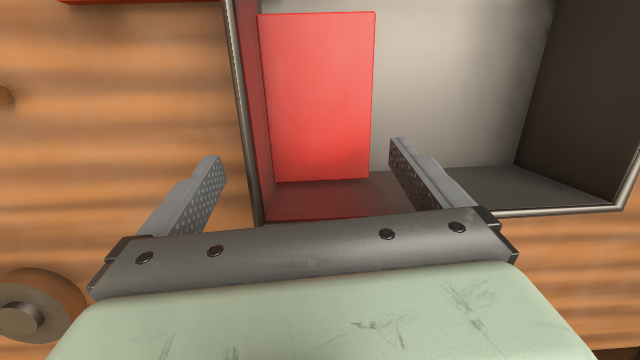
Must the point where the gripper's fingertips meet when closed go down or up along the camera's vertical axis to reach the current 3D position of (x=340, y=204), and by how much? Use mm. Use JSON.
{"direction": "down", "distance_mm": 31}

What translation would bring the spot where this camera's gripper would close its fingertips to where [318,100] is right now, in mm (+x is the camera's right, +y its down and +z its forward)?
(8, -45, 17)

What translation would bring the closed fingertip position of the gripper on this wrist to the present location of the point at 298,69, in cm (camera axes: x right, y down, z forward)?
(-0.6, -6.4, 0.8)

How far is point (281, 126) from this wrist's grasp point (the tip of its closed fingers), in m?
0.040

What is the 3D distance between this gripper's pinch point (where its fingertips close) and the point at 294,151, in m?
0.033

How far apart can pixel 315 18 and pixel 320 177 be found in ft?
0.369

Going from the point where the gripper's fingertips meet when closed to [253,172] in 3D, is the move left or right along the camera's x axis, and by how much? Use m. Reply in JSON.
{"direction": "left", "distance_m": 0.029}

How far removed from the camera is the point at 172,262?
0.225 ft

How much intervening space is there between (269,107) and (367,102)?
0.073 meters

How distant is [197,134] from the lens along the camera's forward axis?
22.1 cm

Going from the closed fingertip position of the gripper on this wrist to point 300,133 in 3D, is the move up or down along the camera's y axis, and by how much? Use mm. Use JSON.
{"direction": "up", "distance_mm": 22}

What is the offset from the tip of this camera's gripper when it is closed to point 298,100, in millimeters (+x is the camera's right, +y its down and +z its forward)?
(-7, -45, 16)

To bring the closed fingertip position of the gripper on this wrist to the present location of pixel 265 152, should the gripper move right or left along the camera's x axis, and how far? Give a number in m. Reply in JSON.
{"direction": "left", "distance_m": 0.029}

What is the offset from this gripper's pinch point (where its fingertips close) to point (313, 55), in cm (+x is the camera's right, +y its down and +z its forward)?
(0.5, -7.3, 0.6)

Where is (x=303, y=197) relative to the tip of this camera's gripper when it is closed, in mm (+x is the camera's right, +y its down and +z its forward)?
(-4, 27, 26)

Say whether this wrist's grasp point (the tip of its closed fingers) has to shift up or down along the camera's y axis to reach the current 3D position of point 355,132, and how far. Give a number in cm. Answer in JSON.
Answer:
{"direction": "up", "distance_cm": 2.3}

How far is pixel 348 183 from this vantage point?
21.2cm

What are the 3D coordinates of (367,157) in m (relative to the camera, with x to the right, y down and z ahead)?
(0.039, -0.018, 0.198)

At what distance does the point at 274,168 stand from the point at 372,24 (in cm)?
12.4

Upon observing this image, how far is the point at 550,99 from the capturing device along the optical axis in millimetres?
203
